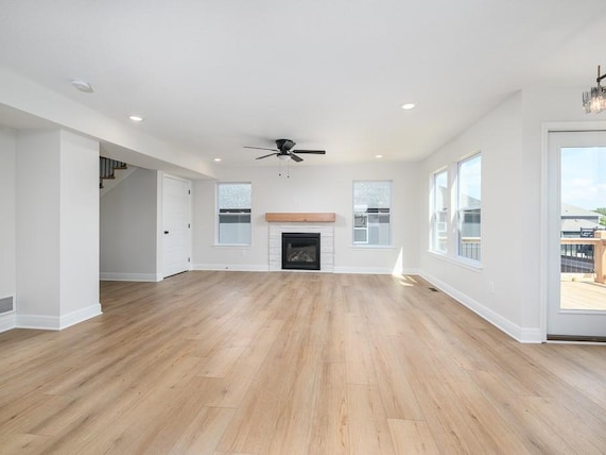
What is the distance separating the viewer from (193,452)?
1447 millimetres

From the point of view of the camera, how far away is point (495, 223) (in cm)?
328

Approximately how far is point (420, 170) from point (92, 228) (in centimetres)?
598

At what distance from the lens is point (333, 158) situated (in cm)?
595

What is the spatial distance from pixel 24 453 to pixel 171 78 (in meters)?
2.75

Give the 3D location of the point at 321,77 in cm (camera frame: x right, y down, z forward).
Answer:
(16, -134, 257)

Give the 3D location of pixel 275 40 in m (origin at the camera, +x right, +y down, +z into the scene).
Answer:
(-0.19, -1.33, 2.07)

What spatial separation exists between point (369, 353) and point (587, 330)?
225 cm

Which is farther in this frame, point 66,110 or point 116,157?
point 116,157

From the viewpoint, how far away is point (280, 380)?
6.94 ft

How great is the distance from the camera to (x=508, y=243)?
3021mm

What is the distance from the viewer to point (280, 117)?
359cm

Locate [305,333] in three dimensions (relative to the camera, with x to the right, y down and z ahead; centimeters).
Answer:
(3, 110, 301)

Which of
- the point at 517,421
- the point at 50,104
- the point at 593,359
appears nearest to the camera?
the point at 517,421

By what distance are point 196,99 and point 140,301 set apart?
9.89 ft

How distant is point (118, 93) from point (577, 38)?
155 inches

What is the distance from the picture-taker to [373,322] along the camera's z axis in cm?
332

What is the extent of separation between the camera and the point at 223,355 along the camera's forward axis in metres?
2.52

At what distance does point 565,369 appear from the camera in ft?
7.35

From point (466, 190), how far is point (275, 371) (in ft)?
12.2

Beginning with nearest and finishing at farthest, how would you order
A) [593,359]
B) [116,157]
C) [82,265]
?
[593,359] → [82,265] → [116,157]

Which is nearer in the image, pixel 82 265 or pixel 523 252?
pixel 523 252

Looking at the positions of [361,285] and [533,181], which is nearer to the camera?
[533,181]
